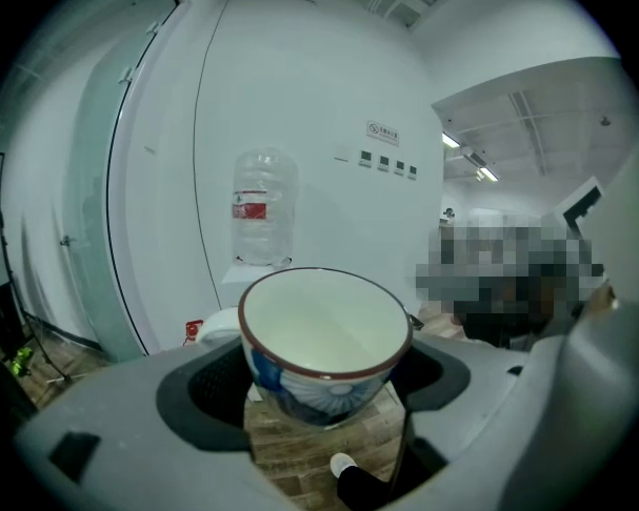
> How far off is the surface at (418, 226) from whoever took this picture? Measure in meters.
1.093
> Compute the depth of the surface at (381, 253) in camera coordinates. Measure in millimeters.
1041
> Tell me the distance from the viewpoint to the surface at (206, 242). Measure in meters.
0.691
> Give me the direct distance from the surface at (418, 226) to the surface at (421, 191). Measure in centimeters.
26.6
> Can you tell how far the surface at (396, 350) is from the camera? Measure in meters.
0.067
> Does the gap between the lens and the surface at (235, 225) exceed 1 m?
No.
